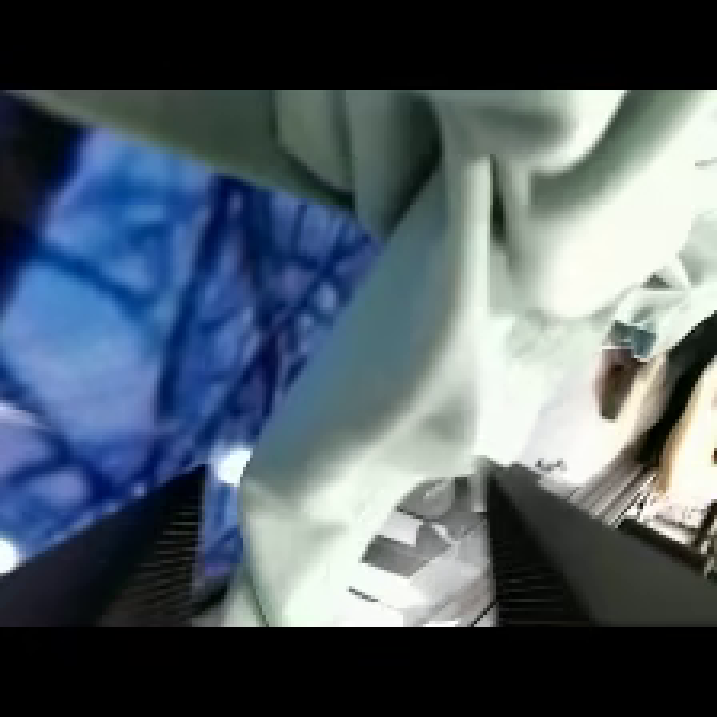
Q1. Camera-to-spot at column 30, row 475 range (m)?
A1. around 0.137 m

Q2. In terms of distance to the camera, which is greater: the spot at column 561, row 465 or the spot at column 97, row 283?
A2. the spot at column 561, row 465

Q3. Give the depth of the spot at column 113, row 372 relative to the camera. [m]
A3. around 0.140 m

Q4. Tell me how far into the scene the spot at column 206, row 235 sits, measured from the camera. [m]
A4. around 0.141 m

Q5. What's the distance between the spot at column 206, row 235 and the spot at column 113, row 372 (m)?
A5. around 0.030 m

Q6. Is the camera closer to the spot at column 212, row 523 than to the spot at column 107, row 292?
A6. no

